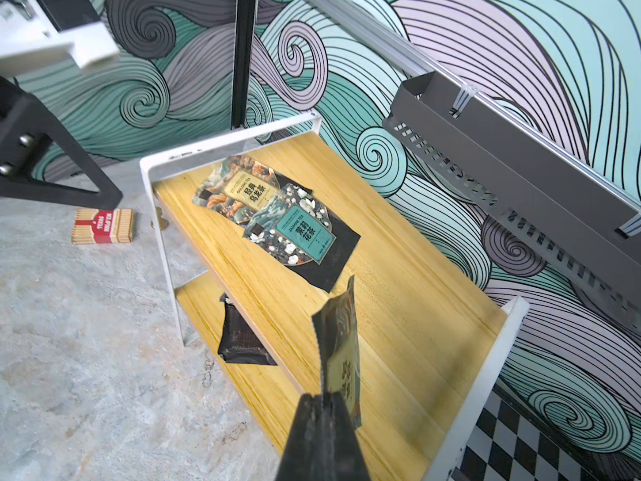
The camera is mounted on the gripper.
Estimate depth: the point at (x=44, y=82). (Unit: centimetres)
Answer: 51.9
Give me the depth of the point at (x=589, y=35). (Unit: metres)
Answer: 0.373
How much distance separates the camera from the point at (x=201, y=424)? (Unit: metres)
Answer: 0.442
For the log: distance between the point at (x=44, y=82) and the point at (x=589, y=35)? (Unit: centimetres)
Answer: 84.0
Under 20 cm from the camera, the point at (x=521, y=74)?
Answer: no
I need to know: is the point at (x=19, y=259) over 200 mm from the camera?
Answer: yes
